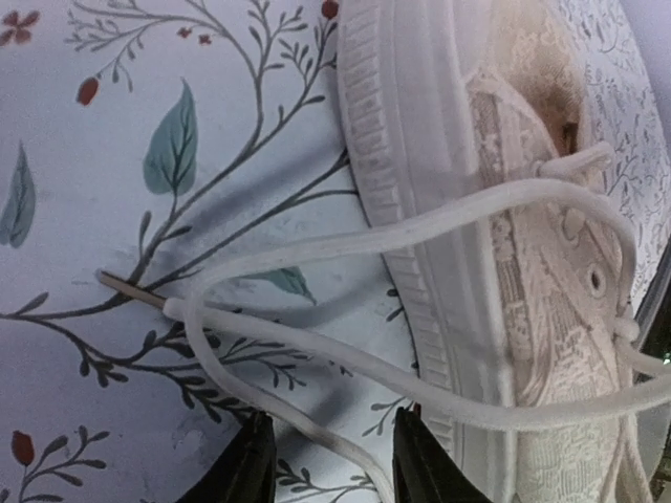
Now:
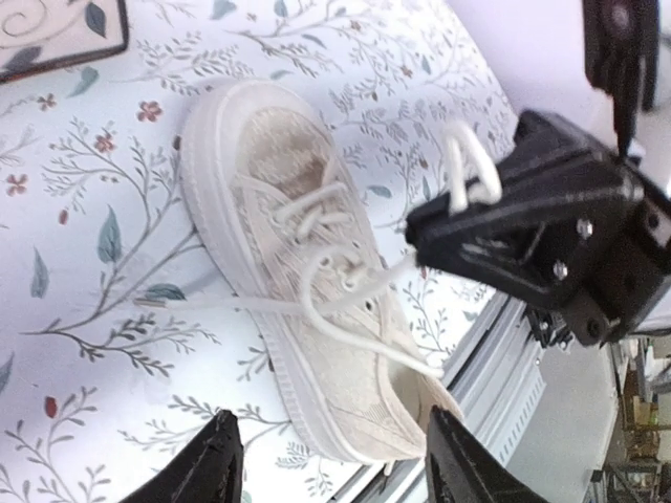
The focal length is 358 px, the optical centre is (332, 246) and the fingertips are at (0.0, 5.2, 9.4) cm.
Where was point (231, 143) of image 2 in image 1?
[476, 7]
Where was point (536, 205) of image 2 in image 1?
out of view
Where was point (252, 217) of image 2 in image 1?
[508, 159]
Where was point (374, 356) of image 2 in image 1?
[615, 448]
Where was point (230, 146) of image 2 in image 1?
[474, 12]
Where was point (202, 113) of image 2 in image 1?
out of view
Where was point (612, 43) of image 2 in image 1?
out of view
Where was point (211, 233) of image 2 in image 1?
[391, 170]
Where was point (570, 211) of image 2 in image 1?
out of view
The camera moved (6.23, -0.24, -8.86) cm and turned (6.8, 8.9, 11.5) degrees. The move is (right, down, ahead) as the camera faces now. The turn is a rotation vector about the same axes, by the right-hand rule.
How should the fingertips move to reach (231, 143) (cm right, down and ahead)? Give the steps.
Same point in image 1: (476, 7)
Lens distortion: too large to triangulate
Depth by eye ≈ 16.8 cm
Right of the camera ≈ -5.0 cm
Down from the camera ≈ -5.1 cm
From the fingertips = (right, down, depth) − fingertips = (-5.0, -5.1, 16.8) − (0.0, 5.2, 9.4) = (-5.0, -10.3, 7.4) cm
Between the fingers? no
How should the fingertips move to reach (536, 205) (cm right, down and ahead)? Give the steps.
Same point in image 1: out of view, so can't triangulate
Depth by eye ≈ 10.0 cm
Right of the camera ≈ 6.4 cm
Down from the camera ≈ -1.3 cm
From the fingertips = (right, down, depth) − fingertips = (6.4, -1.3, 10.0) − (0.0, 5.2, 9.4) = (6.4, -6.5, 0.6) cm
Between the fingers? no
